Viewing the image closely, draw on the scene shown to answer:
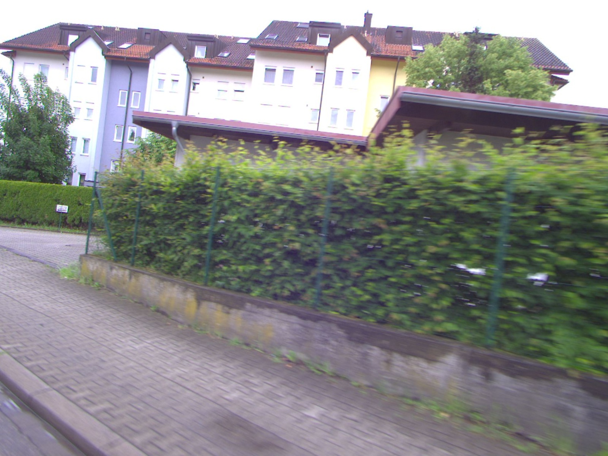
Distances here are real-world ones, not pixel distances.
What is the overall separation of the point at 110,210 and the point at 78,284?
1398mm

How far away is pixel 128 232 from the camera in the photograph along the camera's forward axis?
668 centimetres

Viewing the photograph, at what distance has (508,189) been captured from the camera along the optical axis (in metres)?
3.61

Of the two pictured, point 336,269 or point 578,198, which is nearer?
point 578,198

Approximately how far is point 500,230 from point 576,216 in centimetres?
59

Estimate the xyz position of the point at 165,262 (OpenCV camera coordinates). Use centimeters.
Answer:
(-227, 54, 609)

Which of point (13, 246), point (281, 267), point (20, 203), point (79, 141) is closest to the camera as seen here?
point (281, 267)

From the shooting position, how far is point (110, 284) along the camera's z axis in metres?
6.36

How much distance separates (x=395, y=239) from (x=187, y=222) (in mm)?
3328

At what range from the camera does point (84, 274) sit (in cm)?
690

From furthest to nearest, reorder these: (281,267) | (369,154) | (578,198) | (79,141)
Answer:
(79,141) > (281,267) > (369,154) > (578,198)

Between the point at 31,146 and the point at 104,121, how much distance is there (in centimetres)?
848

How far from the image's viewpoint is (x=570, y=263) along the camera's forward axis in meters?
3.22

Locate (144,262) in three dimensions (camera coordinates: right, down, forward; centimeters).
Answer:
(-281, 59, 654)

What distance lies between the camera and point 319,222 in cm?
466

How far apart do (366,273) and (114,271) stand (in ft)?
14.6

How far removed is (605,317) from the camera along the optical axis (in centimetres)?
318

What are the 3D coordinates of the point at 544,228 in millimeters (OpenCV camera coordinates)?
(2314, 2, 3635)

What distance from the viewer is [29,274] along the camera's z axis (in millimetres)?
7153

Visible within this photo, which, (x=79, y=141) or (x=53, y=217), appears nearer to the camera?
(x=53, y=217)

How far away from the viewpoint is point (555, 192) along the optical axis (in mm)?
3336

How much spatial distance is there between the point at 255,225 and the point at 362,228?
178cm

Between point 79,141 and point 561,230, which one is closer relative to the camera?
point 561,230
